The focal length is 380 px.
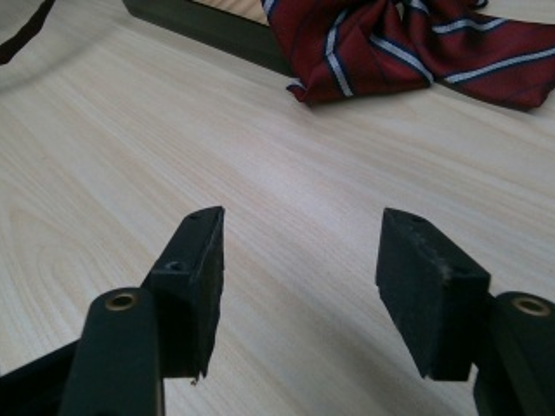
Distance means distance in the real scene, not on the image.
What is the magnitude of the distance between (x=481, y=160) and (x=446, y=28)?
8.0 cm

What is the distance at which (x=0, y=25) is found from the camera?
0.336 meters

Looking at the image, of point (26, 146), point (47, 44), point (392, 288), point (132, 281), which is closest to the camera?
point (392, 288)

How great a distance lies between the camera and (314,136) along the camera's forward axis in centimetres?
19.2

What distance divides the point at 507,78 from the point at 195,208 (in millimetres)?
158

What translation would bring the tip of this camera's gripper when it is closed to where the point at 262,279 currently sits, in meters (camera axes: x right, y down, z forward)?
(-0.011, 0.023, 0.044)

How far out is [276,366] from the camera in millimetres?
138

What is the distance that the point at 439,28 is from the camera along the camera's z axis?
200 mm

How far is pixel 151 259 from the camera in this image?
0.567 ft

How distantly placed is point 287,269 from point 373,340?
1.70 inches

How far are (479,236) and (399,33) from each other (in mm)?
106

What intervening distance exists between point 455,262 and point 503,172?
0.111m

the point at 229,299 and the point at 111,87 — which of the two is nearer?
the point at 229,299

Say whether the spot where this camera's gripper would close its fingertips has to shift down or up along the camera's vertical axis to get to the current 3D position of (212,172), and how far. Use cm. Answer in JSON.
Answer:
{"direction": "up", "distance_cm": 2.5}

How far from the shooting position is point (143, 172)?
203 millimetres

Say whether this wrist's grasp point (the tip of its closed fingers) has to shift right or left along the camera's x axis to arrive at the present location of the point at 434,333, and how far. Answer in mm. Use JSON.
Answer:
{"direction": "right", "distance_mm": 25}

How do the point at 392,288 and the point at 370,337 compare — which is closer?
the point at 392,288

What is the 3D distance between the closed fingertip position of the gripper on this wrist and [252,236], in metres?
0.059

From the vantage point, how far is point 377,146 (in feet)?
0.593

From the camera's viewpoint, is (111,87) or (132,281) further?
(111,87)

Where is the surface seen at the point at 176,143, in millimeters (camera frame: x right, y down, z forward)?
(-57, -36, 210)

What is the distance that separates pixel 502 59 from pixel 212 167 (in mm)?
149

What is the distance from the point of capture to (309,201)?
172 millimetres

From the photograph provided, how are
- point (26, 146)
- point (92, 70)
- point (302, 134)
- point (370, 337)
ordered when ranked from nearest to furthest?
point (370, 337) → point (302, 134) → point (26, 146) → point (92, 70)

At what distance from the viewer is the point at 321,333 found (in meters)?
0.141

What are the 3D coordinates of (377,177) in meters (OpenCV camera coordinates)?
(0.045, -0.014, 0.172)

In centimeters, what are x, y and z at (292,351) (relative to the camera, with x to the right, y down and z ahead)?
(0.5, 5.3, 14.0)
